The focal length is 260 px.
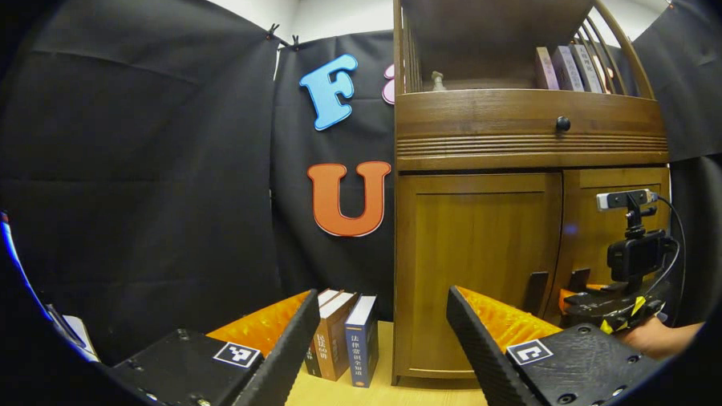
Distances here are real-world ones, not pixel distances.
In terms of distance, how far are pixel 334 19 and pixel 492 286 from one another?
6.350ft

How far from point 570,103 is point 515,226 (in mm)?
255

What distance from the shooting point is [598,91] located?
38.9cm

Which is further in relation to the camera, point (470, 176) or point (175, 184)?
point (175, 184)

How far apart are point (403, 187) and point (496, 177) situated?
14.6 centimetres

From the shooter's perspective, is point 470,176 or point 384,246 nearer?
point 470,176

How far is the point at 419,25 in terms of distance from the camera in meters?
0.58

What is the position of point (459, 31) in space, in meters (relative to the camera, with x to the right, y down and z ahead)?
(0.291, -0.596, 0.580)

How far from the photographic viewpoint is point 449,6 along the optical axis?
0.47m

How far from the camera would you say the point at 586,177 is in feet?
0.94

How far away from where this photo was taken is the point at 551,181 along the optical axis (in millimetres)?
313

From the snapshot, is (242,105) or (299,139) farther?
(299,139)

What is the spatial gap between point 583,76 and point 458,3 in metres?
0.42

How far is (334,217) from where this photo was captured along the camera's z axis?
0.92 m

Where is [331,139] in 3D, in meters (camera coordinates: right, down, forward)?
(-0.111, -0.264, 0.913)

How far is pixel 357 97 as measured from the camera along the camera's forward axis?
88.6 centimetres

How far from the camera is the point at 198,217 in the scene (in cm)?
65.4

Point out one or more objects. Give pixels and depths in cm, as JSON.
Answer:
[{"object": "wooden shoe cabinet", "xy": [531, 144], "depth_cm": 31.9}, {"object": "round knob", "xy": [562, 123], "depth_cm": 28.4}]
